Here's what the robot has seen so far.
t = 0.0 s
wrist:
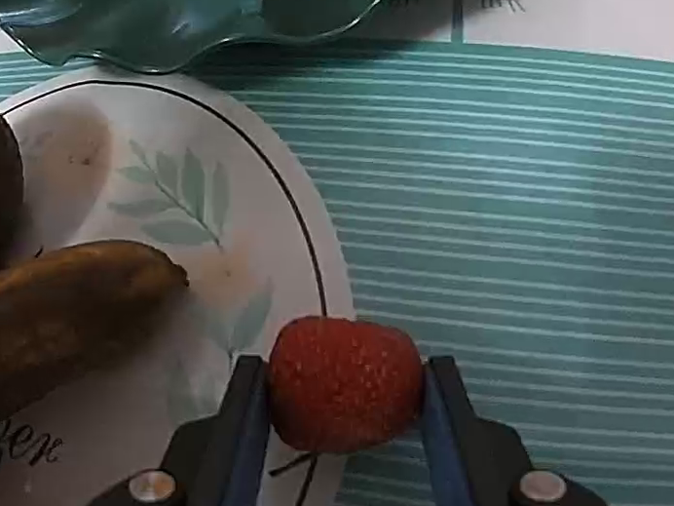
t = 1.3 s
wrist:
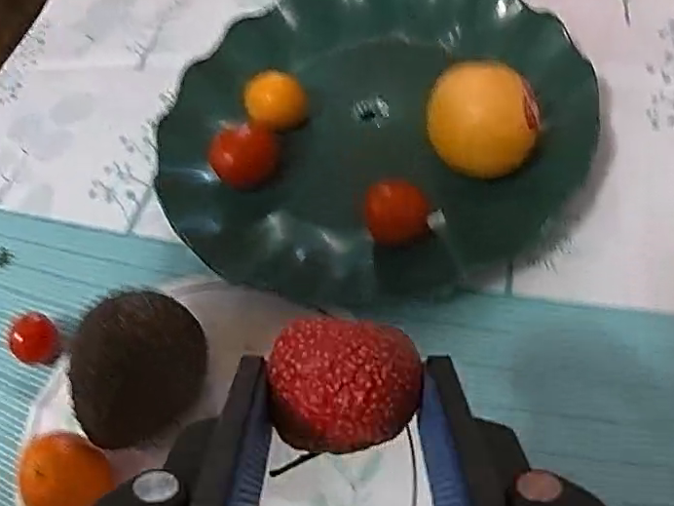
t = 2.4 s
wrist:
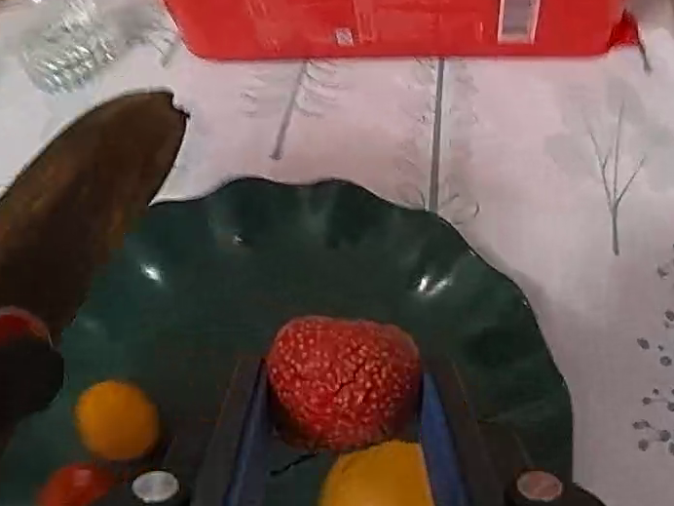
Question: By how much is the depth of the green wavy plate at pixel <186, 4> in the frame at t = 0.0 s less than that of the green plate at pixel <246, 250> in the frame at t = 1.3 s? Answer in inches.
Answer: 3.6 inches

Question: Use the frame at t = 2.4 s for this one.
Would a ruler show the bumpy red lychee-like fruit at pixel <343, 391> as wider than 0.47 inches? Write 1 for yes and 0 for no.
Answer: 1

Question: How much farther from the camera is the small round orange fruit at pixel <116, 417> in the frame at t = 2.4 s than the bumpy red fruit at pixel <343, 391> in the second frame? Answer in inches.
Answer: 4.1 inches

